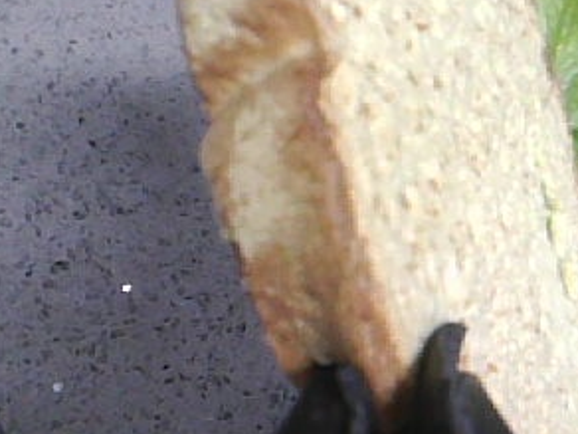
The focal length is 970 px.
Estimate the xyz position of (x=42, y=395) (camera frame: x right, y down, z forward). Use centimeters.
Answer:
(-6.2, 4.5, 25.8)

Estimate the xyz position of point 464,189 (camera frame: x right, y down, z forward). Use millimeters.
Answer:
(25, -4, 137)

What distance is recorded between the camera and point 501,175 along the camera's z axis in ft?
0.49

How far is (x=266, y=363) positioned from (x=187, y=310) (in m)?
0.03

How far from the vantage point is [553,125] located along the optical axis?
0.553 ft

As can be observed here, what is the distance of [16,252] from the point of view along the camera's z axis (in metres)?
0.27

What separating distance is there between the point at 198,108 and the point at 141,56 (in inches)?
0.90

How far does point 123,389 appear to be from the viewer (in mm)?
267

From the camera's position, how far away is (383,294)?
4.54 inches

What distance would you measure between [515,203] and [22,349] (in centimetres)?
15.4

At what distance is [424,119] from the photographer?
0.426ft

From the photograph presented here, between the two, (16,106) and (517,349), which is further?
(16,106)

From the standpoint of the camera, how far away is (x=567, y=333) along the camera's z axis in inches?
6.40

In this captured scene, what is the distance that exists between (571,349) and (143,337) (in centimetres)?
14.3

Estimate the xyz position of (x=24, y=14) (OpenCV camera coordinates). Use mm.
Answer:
(-75, -58, 292)

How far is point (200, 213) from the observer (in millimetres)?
296

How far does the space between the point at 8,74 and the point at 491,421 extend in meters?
0.21

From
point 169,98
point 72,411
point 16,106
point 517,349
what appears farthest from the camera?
point 169,98

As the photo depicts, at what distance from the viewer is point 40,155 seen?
0.918 feet

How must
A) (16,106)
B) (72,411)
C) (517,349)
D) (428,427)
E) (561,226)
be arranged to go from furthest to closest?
(16,106) > (72,411) > (561,226) > (517,349) > (428,427)

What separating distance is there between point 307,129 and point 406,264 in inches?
0.86

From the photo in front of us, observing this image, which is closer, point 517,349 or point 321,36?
point 321,36

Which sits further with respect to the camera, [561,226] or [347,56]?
[561,226]
